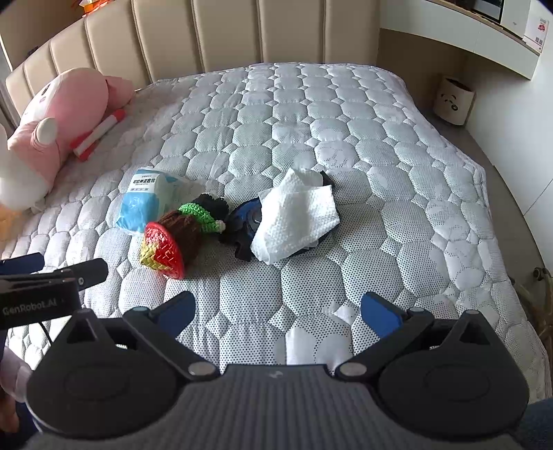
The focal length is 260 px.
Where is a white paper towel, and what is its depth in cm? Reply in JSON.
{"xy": [298, 210], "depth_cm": 28.5}
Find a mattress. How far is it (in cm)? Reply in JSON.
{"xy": [413, 238], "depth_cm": 30.1}
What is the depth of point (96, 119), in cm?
45.9
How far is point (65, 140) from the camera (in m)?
0.398
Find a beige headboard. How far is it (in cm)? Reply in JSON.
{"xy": [142, 41], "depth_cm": 53.4}
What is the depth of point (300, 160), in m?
0.389
